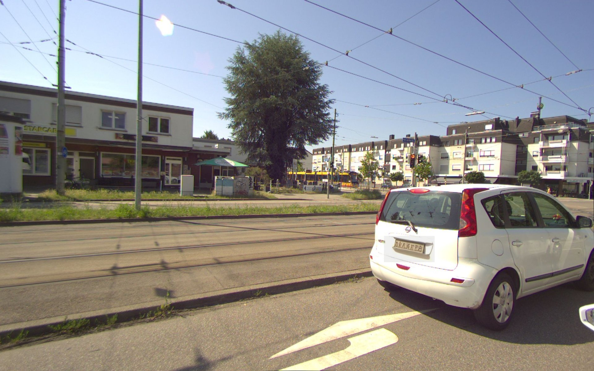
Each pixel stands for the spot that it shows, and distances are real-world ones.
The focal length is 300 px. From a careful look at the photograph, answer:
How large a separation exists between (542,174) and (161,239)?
236ft

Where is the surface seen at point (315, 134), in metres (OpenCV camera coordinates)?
(1.97, -6.44, 38.15)

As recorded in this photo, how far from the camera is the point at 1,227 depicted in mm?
7504

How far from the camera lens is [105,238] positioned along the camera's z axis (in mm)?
6616

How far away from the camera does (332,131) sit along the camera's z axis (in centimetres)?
3822

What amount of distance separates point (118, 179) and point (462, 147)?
196 ft

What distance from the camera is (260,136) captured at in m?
37.1

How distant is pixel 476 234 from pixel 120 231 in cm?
778

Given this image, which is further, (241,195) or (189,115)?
(189,115)

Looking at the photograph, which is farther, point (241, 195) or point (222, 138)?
point (222, 138)

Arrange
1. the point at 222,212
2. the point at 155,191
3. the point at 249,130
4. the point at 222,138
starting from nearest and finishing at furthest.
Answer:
the point at 222,212 < the point at 155,191 < the point at 249,130 < the point at 222,138

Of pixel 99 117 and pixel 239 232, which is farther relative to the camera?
pixel 99 117

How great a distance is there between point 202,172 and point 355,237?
25298 millimetres

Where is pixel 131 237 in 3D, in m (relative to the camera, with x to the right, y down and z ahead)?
(-3.80, 1.09, 6.90)

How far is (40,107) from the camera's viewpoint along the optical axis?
70.5ft

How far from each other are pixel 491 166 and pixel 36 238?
2844 inches

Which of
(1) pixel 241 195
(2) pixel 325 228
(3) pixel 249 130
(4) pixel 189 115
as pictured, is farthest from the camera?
(3) pixel 249 130

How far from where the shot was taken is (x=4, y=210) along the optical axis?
810 cm

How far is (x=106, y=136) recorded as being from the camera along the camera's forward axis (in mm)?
23553

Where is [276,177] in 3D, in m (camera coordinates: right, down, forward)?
(-2.56, -1.05, 34.13)

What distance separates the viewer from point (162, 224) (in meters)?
8.82

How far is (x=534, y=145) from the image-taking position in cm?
6134

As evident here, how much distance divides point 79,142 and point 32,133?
3166 millimetres
